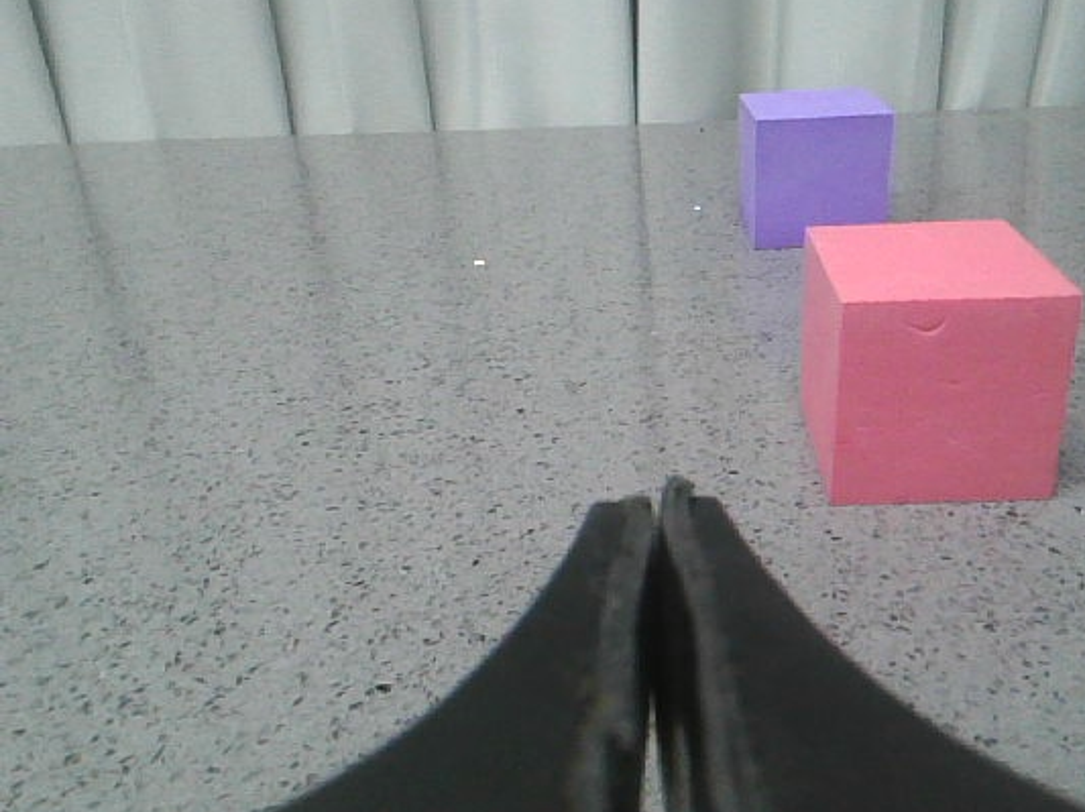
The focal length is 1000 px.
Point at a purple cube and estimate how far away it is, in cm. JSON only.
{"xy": [817, 145], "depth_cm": 43.6}
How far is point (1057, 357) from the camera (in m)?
0.251
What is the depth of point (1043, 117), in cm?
67.4
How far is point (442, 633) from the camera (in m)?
0.229
